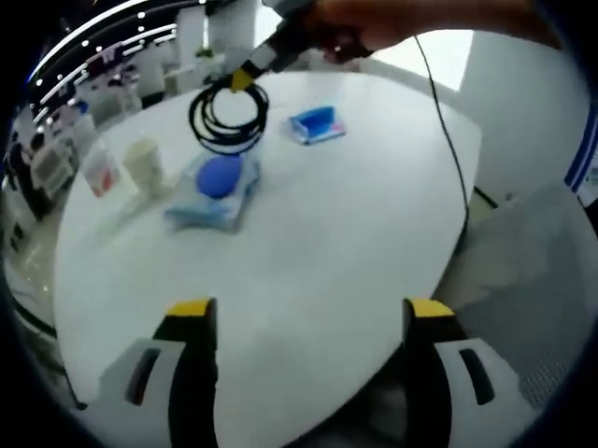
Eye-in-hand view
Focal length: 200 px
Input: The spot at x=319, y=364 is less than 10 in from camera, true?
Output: Yes.
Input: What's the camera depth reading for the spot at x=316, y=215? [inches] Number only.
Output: 10.1
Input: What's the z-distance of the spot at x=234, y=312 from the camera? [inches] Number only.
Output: 6.6
